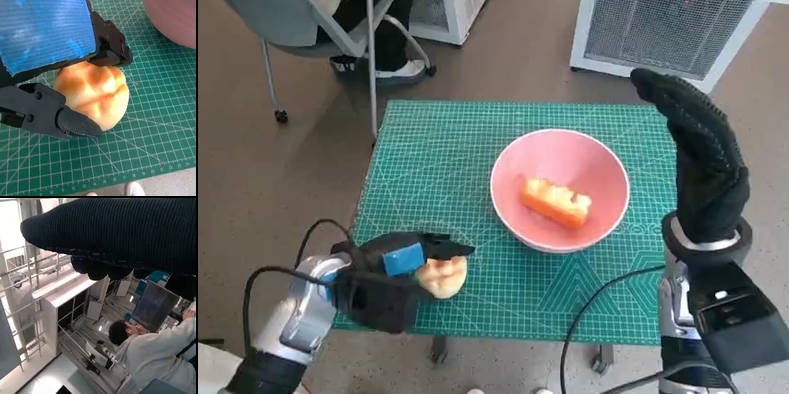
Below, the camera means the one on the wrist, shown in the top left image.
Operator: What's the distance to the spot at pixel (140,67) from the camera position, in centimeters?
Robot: Approx. 21.2 centimeters
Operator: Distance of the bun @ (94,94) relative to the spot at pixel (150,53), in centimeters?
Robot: Approx. 13.5 centimeters
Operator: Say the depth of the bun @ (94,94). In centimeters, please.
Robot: Approx. 13.2 centimeters
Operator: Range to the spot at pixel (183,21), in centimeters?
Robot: Approx. 16.5 centimeters
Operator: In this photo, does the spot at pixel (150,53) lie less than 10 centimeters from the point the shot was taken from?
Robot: No
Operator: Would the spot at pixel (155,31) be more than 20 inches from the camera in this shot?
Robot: No
